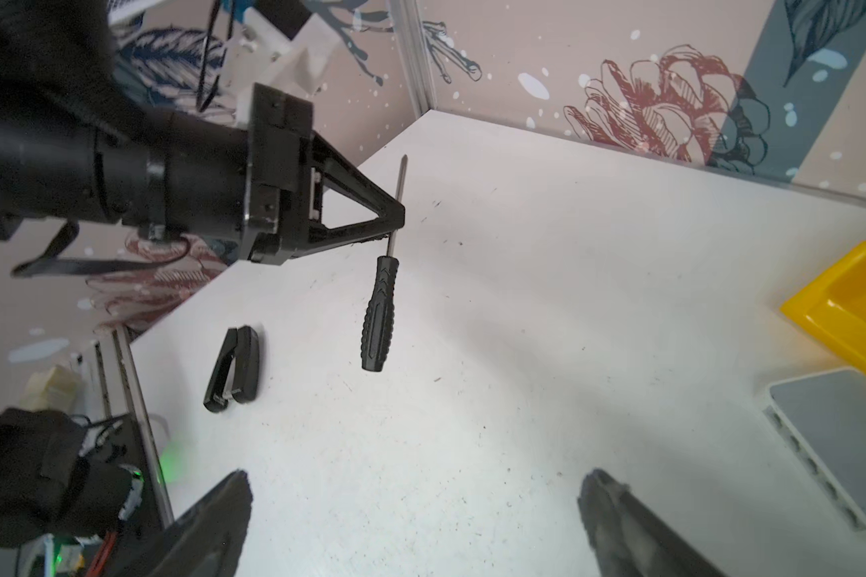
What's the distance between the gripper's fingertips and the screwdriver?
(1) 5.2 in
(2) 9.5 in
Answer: 1
